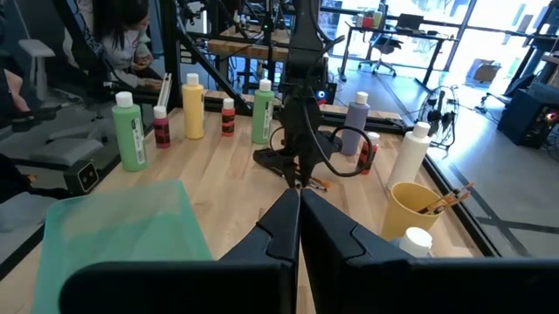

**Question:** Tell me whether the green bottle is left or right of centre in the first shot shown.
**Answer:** Left.

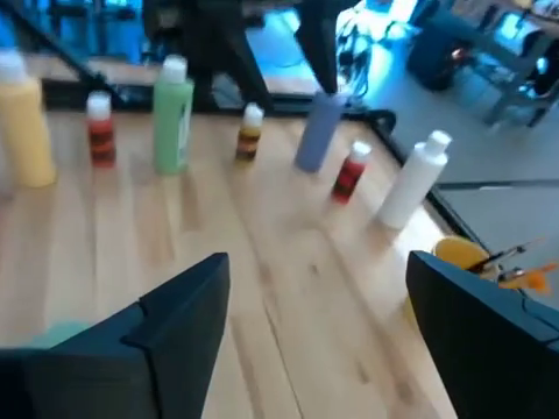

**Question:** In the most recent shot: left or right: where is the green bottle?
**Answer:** Left.

